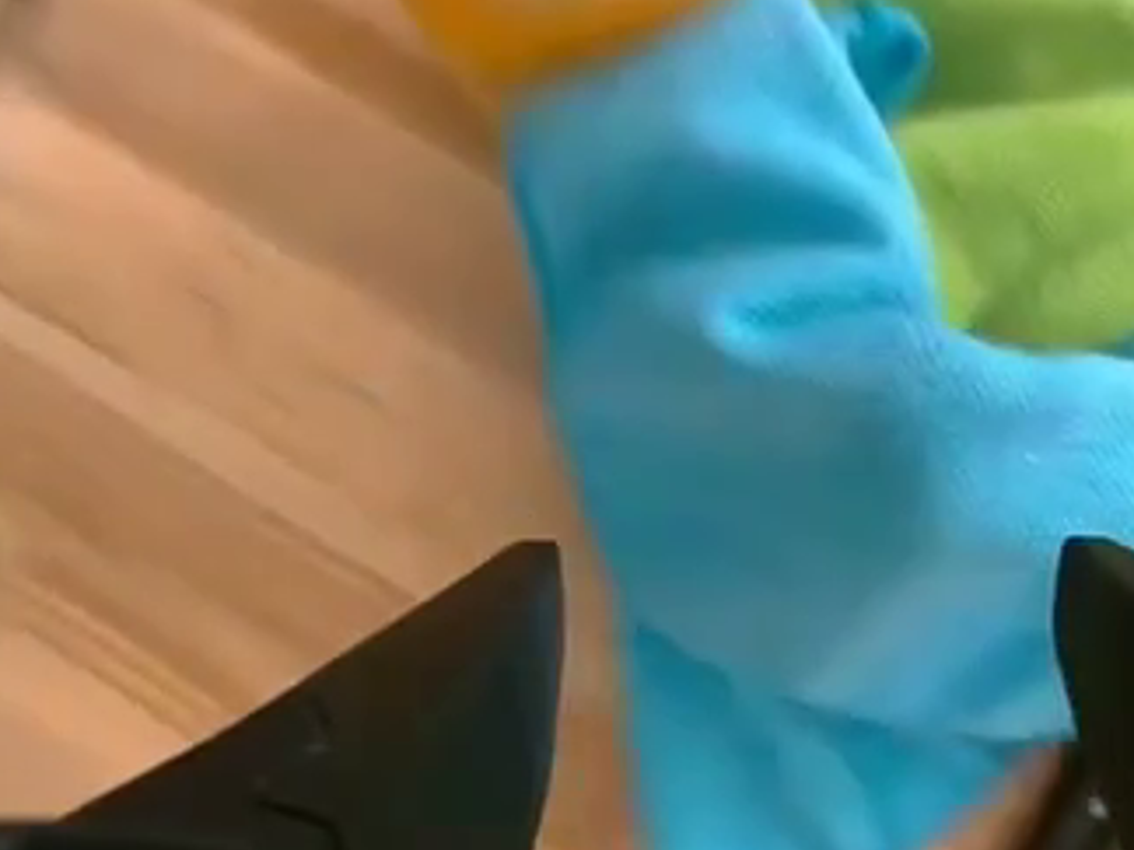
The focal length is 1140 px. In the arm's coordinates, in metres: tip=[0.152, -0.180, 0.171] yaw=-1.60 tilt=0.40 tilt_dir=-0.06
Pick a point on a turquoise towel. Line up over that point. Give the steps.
Turquoise towel: at (848, 463)
Spot straight below the gripper: (763, 508)
Offset right in the image ≈ 0.015 m
Offset up in the image ≈ 0.009 m
Image right, in the arm's axes = (cos(yaw), sin(yaw)) = (cos(-1.60), sin(-1.60)) = (-0.029, -1.000)
Image up, in the arm's axes = (-sin(yaw), cos(yaw)) = (1.000, -0.029)
Move = offset right × image right + offset up × image up = 0.015 × (-0.029, -1.000) + 0.009 × (1.000, -0.029) = (0.009, -0.015) m
Goal = tip + move = (0.152, -0.180) + (0.009, -0.015) = (0.161, -0.195) m
Distance to move = √(0.009² + (-0.015)²) = 0.017 m
Lined up before the move (within 0.02 m)? 0.017 < 0.02, so yes
